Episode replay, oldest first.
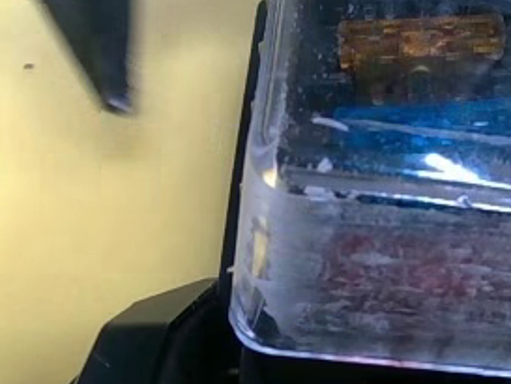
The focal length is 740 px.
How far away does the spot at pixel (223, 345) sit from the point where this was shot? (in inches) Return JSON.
{"value_in": 3.2}
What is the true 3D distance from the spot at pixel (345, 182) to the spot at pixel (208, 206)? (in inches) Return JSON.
{"value_in": 2.4}
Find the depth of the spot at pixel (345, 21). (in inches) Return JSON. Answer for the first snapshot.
{"value_in": 3.2}
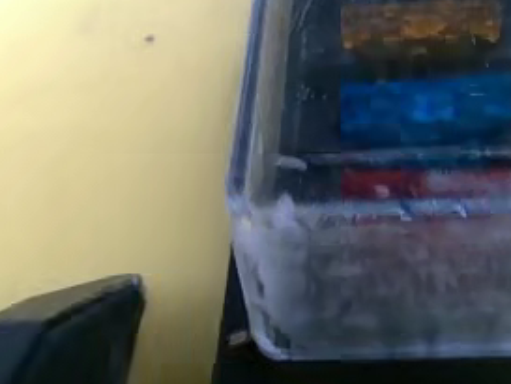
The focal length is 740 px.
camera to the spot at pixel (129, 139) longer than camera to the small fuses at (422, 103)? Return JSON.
{"value": true}
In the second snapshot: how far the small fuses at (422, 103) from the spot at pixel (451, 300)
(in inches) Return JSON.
{"value_in": 0.9}
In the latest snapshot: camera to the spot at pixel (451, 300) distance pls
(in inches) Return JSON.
{"value_in": 2.9}
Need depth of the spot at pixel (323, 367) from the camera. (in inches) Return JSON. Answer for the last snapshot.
{"value_in": 3.1}
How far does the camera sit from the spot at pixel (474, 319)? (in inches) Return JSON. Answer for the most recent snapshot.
{"value_in": 2.9}
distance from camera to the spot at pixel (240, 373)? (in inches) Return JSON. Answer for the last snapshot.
{"value_in": 3.6}
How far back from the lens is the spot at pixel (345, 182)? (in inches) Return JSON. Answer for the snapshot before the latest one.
{"value_in": 2.4}
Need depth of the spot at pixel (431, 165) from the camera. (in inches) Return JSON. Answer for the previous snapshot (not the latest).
{"value_in": 2.4}
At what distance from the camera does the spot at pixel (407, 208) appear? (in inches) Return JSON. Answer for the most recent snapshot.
{"value_in": 2.7}
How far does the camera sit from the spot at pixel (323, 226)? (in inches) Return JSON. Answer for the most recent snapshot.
{"value_in": 2.8}
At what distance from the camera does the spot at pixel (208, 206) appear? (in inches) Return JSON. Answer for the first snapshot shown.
{"value_in": 4.7}
